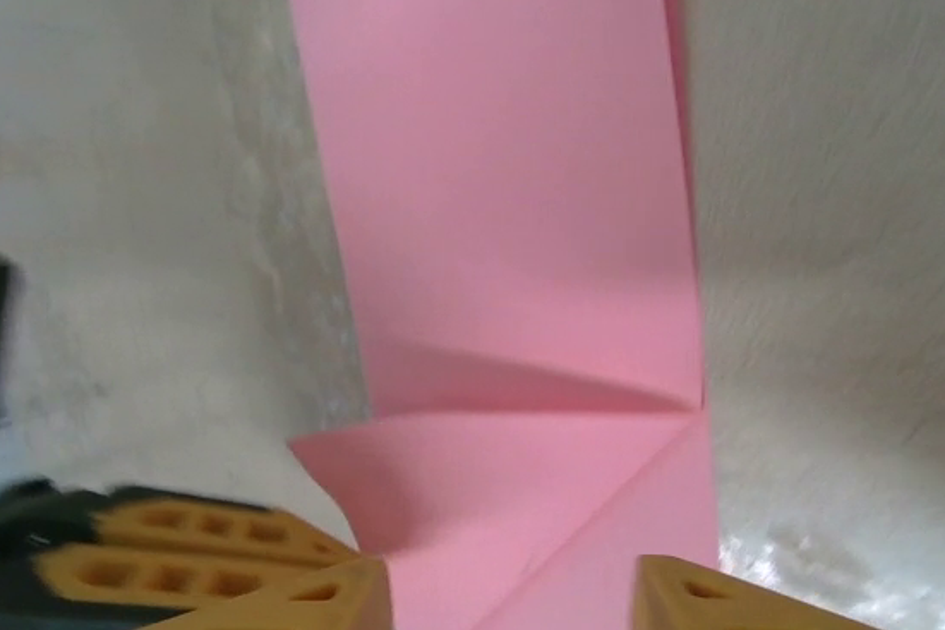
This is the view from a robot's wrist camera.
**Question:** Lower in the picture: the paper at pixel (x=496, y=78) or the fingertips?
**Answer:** The fingertips.

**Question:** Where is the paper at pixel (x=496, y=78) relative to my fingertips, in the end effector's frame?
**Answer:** Left by 0.4 centimeters, up by 5.9 centimeters, forward by 7.6 centimeters.

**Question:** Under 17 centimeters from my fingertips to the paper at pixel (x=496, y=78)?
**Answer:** Yes.

